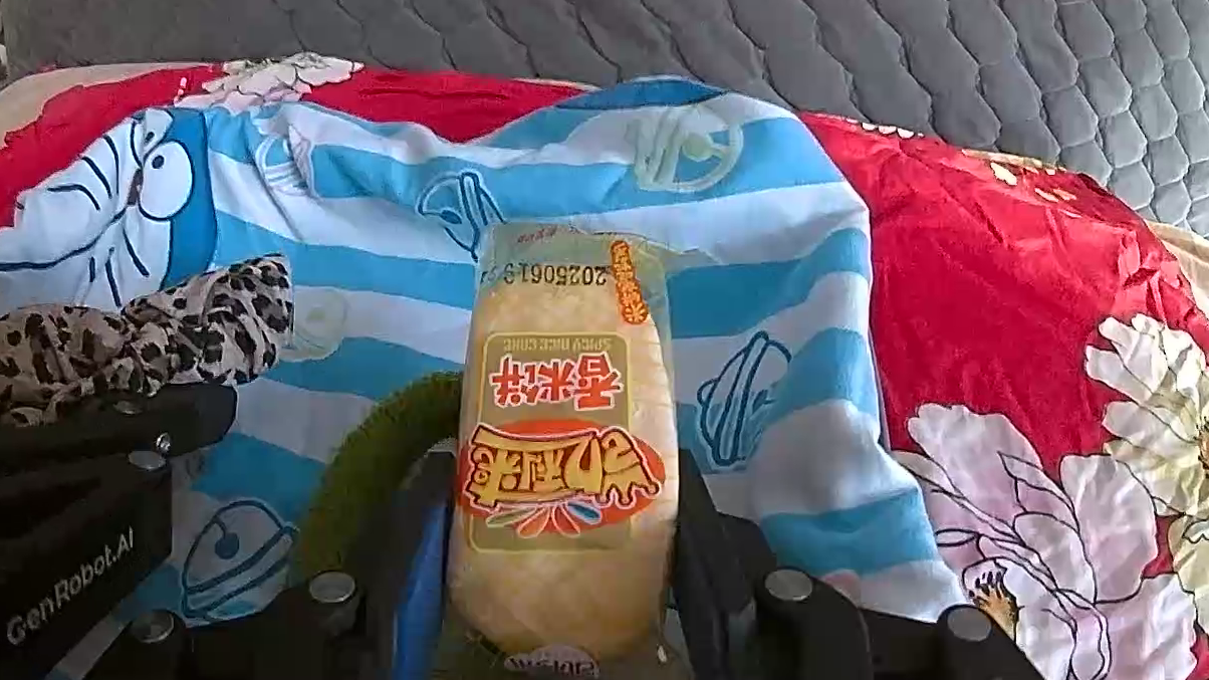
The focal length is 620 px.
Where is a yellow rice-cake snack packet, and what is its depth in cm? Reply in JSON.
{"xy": [565, 443], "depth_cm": 10.3}
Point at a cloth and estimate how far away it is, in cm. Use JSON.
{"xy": [219, 325], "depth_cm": 13.7}
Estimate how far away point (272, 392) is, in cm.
17.4
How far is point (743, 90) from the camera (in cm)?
39.8
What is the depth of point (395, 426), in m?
0.143
